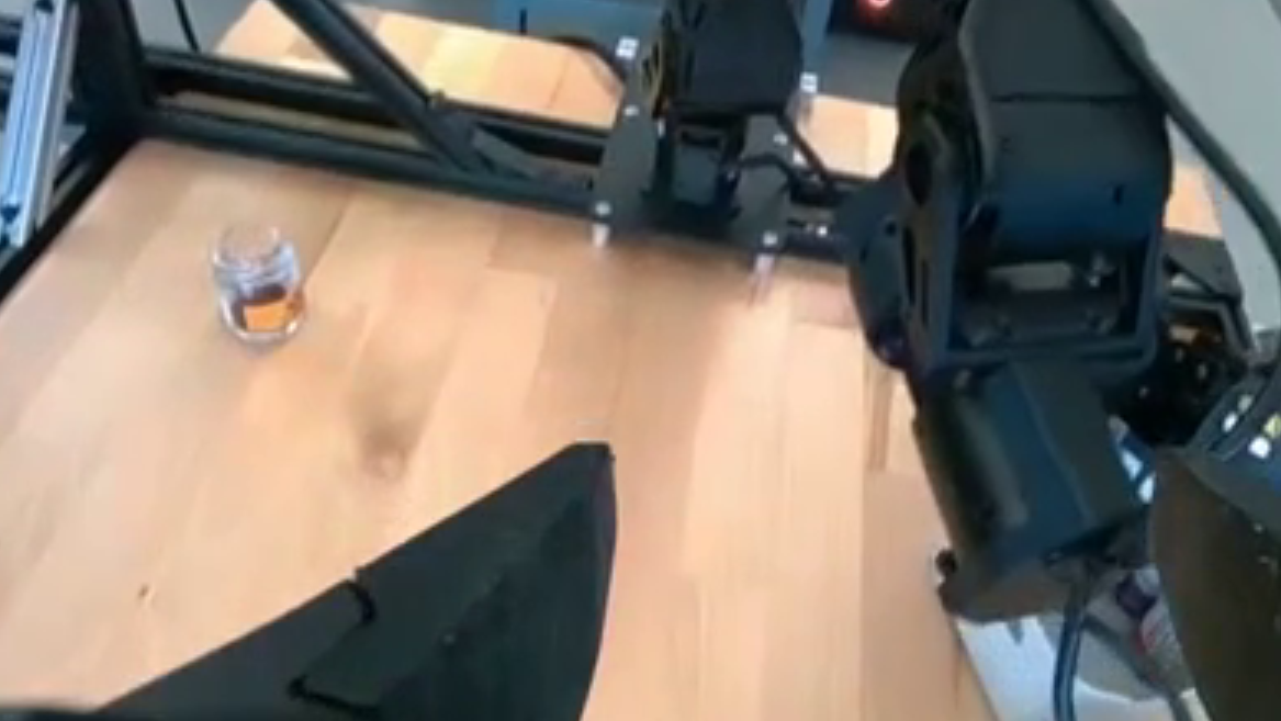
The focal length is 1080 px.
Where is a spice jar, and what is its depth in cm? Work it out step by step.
Pixel: (255, 258)
Edges: (253, 224), (262, 339)
Size in the image = √((262 - 253)² + (339 - 224)²) = 115 px
True size ≈ 6.2 cm
Depth = focal length · true size / size in the image = 1080 · 6.2 / 115 = 58.2 cm
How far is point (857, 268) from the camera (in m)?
0.383
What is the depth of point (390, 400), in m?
0.568
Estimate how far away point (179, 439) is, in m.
0.528
